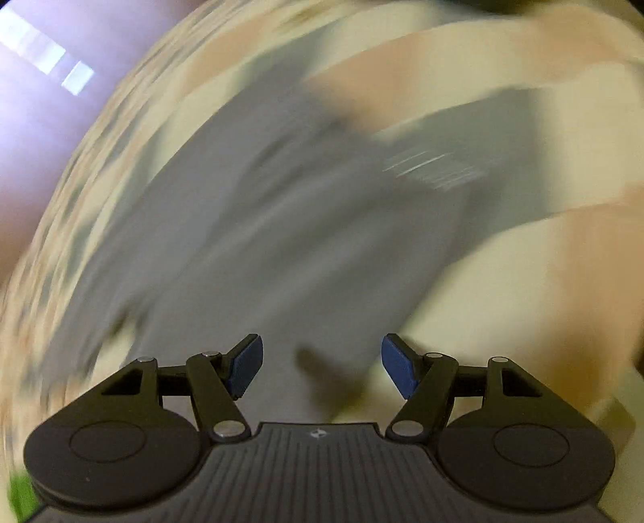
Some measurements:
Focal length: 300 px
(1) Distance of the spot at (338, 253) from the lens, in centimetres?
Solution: 18 centimetres
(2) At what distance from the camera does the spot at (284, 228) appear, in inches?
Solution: 8 inches
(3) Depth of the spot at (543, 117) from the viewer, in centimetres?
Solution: 15 centimetres
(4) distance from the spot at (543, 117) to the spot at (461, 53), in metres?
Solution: 0.10 metres
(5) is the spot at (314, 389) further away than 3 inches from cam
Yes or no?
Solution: yes
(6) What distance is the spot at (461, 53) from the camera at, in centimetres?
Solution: 20 centimetres
